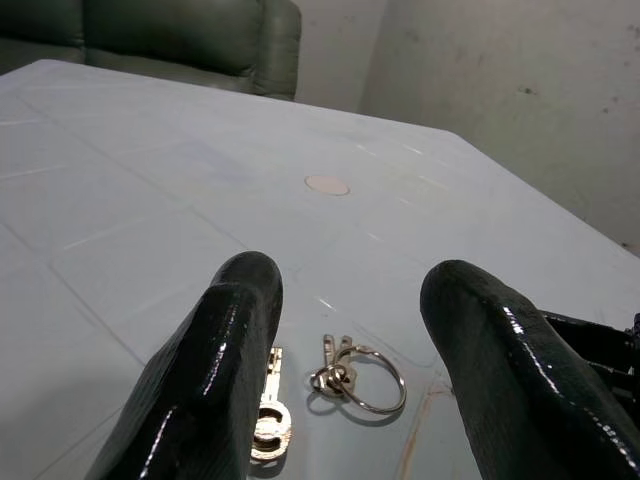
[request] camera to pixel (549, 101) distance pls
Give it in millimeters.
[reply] around 904 millimeters
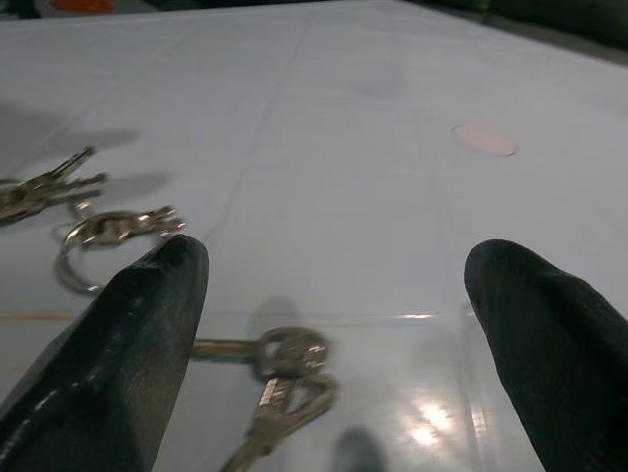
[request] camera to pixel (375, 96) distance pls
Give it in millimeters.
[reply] around 343 millimeters
